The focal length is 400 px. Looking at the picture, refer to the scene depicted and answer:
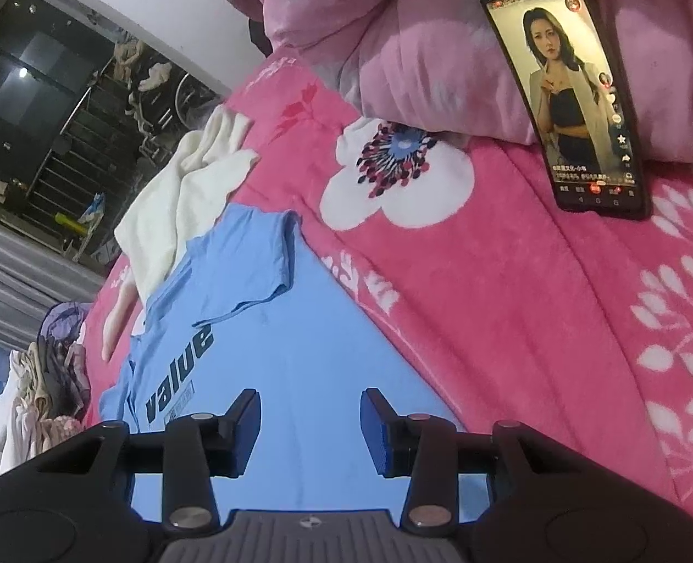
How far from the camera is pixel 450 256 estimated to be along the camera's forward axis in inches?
11.51

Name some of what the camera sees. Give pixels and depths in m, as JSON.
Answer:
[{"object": "cream garment", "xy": [183, 199], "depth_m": 0.697}, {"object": "pink quilt", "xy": [425, 34], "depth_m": 0.249}, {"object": "black smartphone", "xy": [570, 89], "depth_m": 0.195}]

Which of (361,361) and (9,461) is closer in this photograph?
(361,361)

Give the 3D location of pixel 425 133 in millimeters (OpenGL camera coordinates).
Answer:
(77, 141, -371)

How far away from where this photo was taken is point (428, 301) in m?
0.29

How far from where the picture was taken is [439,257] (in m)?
0.30

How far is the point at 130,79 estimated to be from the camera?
71.88 inches

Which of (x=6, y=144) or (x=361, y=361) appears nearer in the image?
(x=361, y=361)

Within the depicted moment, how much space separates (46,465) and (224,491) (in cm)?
32.0

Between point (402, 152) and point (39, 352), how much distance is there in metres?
0.92

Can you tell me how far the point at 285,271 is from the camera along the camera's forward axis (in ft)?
1.33

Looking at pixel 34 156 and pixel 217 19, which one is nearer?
pixel 217 19

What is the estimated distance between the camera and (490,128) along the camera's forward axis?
0.945 feet

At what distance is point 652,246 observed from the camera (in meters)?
0.19

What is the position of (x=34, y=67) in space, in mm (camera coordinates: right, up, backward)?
(-2256, 1644, -2076)

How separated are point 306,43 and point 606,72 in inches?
9.47

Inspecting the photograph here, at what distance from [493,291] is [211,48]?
68.72 inches

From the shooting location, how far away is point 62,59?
7.124 ft
